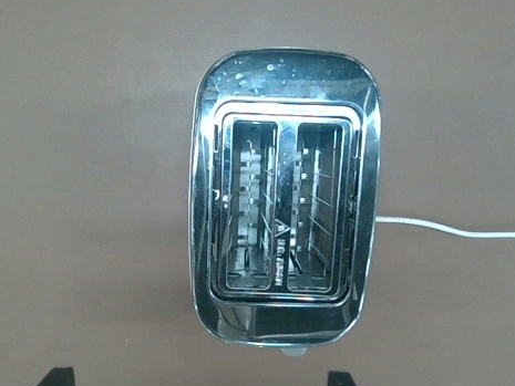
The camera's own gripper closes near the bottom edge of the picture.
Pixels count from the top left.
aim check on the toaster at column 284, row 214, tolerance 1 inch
no
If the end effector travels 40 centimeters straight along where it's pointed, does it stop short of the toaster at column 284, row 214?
no
